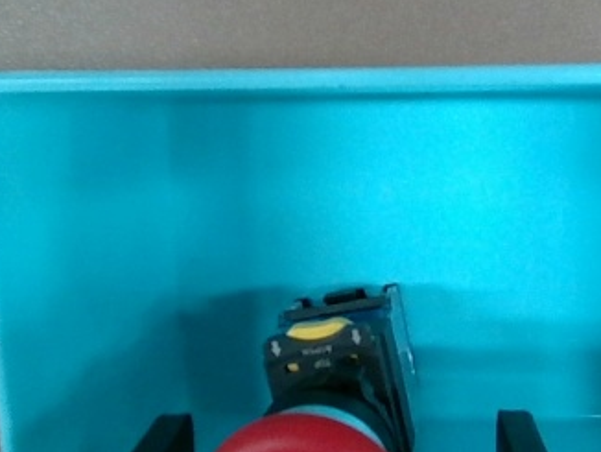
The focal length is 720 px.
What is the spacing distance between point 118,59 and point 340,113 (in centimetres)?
6.1

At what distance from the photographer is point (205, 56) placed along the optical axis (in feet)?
0.629

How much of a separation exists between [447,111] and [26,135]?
0.329ft

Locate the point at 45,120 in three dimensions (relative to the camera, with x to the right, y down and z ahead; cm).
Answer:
(-4.9, -2.1, 14.5)

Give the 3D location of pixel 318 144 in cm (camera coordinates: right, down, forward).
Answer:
(0.5, -2.2, 19.3)

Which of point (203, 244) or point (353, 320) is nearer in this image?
point (353, 320)

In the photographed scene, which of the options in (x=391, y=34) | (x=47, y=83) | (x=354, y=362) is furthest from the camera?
(x=391, y=34)

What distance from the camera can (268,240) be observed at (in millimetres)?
202

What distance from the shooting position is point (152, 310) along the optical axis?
0.195 m

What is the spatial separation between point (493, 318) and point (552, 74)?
0.088 m

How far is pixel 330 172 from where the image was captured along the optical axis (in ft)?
0.636

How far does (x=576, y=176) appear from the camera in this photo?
0.596ft

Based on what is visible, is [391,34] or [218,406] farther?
[218,406]

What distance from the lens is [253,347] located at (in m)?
0.209

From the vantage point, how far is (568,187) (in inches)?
7.19

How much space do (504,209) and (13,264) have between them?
118 mm

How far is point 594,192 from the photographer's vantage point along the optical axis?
0.182 m

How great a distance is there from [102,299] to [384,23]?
3.77 inches

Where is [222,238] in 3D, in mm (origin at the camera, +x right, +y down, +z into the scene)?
(-21, 3, 203)

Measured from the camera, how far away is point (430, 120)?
185 millimetres

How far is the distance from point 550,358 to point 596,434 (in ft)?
0.077

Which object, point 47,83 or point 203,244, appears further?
point 203,244

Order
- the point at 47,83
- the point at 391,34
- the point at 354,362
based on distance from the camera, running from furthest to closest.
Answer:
the point at 391,34 > the point at 354,362 > the point at 47,83
